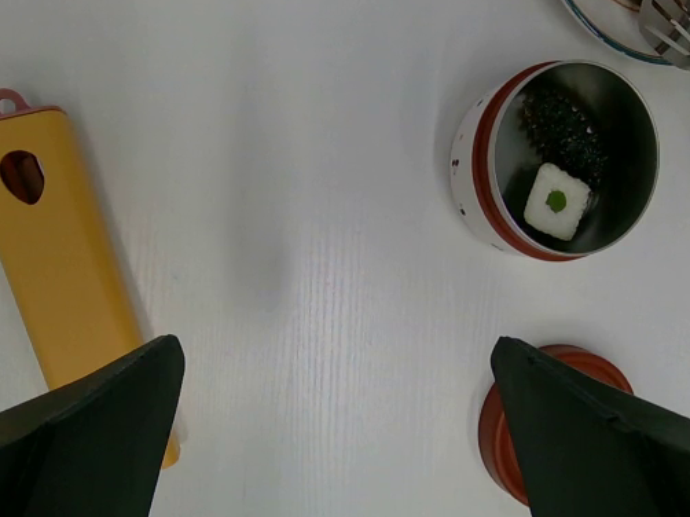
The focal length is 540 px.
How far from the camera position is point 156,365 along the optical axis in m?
0.127

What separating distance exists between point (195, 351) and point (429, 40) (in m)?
0.236

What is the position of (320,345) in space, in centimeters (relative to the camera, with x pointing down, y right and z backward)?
(5.4, -1.5, -33.1)

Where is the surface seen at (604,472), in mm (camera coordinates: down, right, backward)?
(36, 44, -88)

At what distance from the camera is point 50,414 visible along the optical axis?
89 millimetres

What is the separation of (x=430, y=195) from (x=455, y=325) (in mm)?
86

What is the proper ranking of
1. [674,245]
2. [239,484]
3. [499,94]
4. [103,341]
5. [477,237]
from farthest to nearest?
[674,245], [477,237], [239,484], [499,94], [103,341]

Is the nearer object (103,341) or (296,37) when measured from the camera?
(103,341)

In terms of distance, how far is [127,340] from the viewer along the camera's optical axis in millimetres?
284

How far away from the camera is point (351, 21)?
0.324m

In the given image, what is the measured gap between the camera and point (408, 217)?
0.339m

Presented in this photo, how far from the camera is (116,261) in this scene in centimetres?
29.0

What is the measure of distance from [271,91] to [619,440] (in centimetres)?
27.9

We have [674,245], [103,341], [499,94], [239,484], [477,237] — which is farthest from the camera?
[674,245]

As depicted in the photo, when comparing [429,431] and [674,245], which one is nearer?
[429,431]

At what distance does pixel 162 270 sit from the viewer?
308 mm

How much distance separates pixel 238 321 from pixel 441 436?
15.5cm

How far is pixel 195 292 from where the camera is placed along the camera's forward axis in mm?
312

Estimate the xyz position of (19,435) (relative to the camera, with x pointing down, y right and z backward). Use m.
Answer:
(0.027, -0.049, -0.079)

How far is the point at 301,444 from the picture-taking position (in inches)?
13.03

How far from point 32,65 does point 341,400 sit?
0.257 meters

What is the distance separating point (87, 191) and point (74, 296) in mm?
55

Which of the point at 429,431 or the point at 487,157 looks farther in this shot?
the point at 429,431
